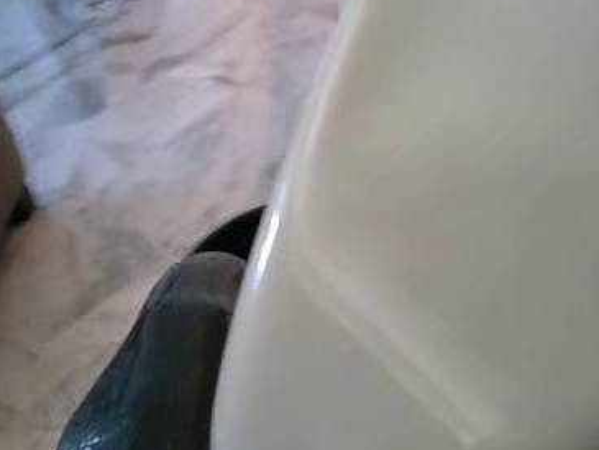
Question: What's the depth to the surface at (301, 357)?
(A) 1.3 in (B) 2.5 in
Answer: (B)

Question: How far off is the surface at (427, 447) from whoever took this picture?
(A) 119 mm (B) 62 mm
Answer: (B)

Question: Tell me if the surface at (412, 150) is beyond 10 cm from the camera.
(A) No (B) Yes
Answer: (A)

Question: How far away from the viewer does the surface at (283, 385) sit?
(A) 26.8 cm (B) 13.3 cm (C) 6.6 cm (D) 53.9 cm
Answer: (C)

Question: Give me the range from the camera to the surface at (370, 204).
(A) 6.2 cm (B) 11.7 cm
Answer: (A)

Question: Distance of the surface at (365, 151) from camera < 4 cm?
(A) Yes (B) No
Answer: (B)

